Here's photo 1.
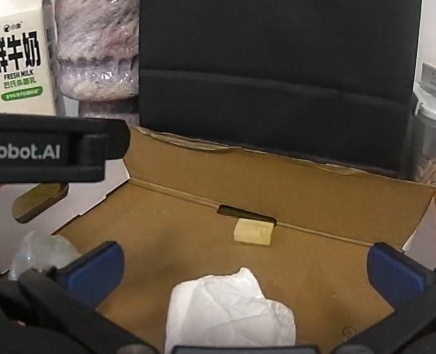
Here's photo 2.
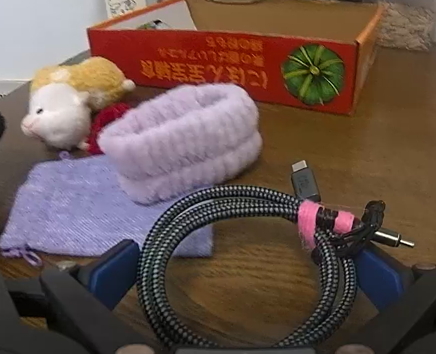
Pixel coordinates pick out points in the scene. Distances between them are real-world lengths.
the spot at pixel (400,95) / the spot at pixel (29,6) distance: 95.9 cm.
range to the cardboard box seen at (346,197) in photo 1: 29.0 cm.
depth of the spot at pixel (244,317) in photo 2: 17.0 cm.
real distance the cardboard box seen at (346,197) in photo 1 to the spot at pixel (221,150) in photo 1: 11.5 cm.
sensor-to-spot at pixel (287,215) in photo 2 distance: 15.3 cm.
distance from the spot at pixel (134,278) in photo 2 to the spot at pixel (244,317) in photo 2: 6.4 cm.
